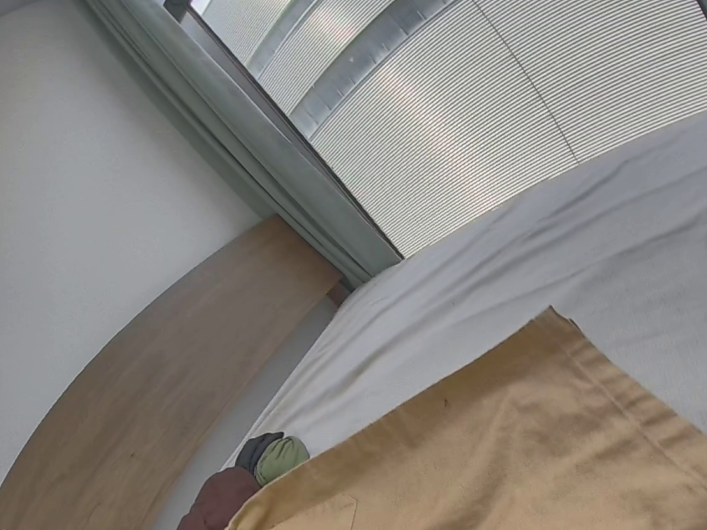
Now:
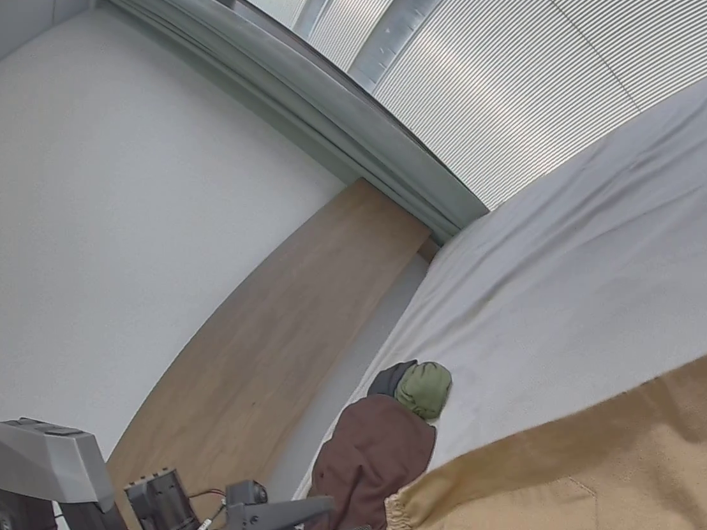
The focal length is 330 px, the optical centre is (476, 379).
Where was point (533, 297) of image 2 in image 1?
[395, 381]
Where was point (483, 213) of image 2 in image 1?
[395, 263]
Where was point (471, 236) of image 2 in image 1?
[374, 289]
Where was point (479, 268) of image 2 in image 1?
[367, 330]
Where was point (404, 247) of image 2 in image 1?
[310, 291]
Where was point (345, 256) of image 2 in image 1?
[245, 298]
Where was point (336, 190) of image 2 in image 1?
[248, 224]
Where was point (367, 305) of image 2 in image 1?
[263, 353]
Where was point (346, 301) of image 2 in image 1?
[240, 348]
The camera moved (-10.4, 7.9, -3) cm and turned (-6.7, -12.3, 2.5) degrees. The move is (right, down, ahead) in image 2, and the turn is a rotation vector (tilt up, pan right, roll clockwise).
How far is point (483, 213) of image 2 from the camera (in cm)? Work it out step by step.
Match in image 1: (395, 263)
Lens distortion: too large to triangulate
Estimated depth ≈ 126.2 cm
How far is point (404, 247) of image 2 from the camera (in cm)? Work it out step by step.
Match in image 1: (310, 291)
Lens distortion: too large to triangulate
Estimated depth ≈ 127.0 cm
